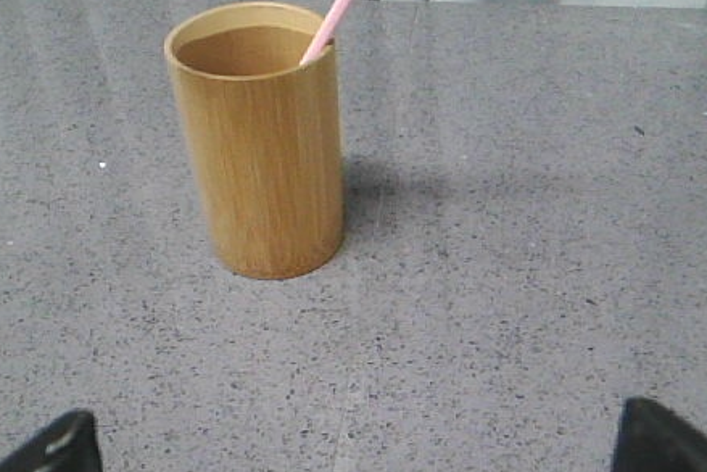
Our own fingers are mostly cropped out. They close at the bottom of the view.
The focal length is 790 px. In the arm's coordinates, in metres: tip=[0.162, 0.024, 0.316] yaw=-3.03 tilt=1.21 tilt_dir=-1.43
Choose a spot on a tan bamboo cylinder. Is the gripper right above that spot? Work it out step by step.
Tan bamboo cylinder: pixel (260, 139)
Where the gripper would land: below the picture
Error right in the picture ~ -0.060 m
Error up in the picture ~ 0.248 m
Picture right, in the arm's axes = (cos(yaw), sin(yaw)) = (cos(-3.03), sin(-3.03)) = (-0.994, -0.111)
Picture up, in the arm's axes = (-sin(yaw), cos(yaw)) = (0.111, -0.994)
Move = error right * picture right + error up * picture up = -0.060 * (-0.994, -0.111) + 0.248 * (0.111, -0.994) = (0.087, -0.240) m
Goal = tip + move = (0.162, 0.024) + (0.087, -0.240) = (0.249, -0.216) m
Distance to move = sqrt(0.087**2 + (-0.240)**2) = 0.255 m
Lined up (within 0.02 m)? 0.255 >= 0.02, so no
